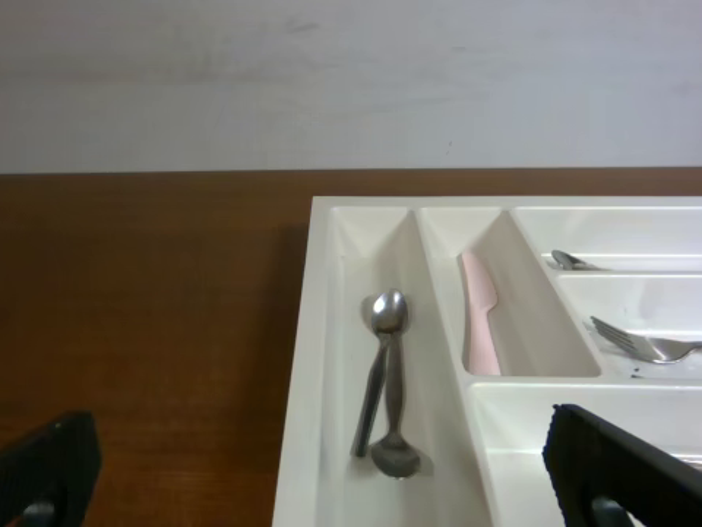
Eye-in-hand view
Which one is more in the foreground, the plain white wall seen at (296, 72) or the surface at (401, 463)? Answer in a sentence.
Between the plain white wall seen at (296, 72) and the surface at (401, 463), the one closer to the camera is the surface at (401, 463).
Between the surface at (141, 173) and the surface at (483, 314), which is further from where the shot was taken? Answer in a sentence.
For the surface at (483, 314) versus the surface at (141, 173), the deeper object is the surface at (141, 173).
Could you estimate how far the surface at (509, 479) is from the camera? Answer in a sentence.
The surface at (509, 479) appears at a camera distance of 10.3 inches.
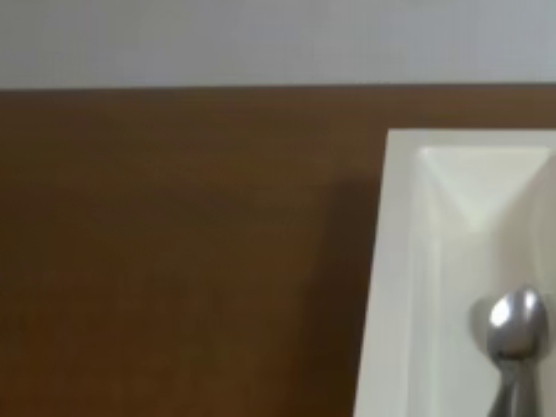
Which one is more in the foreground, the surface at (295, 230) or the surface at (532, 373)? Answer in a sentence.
Between the surface at (295, 230) and the surface at (532, 373), the one closer to the camera is the surface at (532, 373).
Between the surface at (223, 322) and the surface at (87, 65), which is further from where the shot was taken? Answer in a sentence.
For the surface at (87, 65) versus the surface at (223, 322), the deeper object is the surface at (87, 65).
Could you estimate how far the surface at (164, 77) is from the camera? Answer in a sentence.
The surface at (164, 77) appears at a camera distance of 25.4 inches.
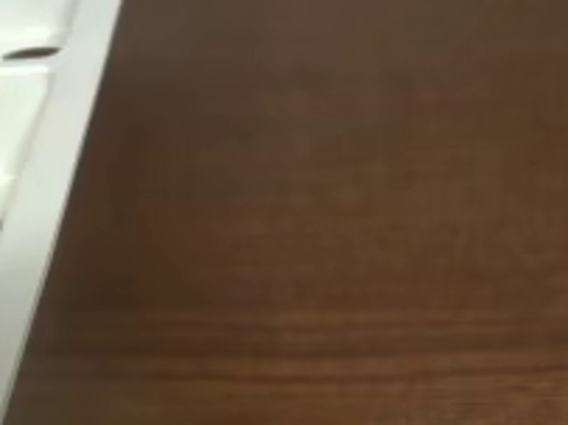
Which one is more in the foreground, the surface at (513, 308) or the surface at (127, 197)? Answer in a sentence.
Between the surface at (513, 308) and the surface at (127, 197), the one closer to the camera is the surface at (513, 308).
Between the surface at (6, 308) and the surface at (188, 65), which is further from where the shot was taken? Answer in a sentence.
For the surface at (188, 65) versus the surface at (6, 308), the deeper object is the surface at (188, 65).
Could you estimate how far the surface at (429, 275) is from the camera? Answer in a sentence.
The surface at (429, 275) appears at a camera distance of 13.1 inches.
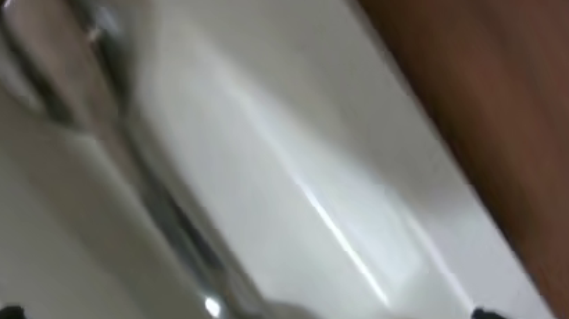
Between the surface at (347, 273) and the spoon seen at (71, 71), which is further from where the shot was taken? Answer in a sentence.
For the spoon seen at (71, 71) versus the surface at (347, 273), the deeper object is the surface at (347, 273).
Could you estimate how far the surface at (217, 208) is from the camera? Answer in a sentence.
The surface at (217, 208) appears at a camera distance of 6.4 inches.
